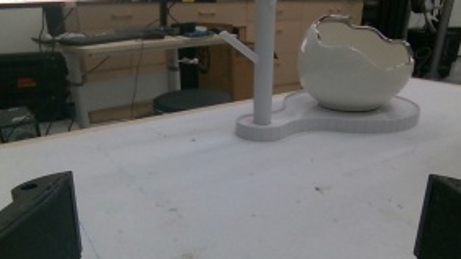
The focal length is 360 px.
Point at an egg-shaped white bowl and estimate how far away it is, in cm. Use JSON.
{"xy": [354, 64], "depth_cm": 38.4}
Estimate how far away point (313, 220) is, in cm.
24.3
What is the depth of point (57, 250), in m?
0.08
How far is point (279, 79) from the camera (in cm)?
305.2
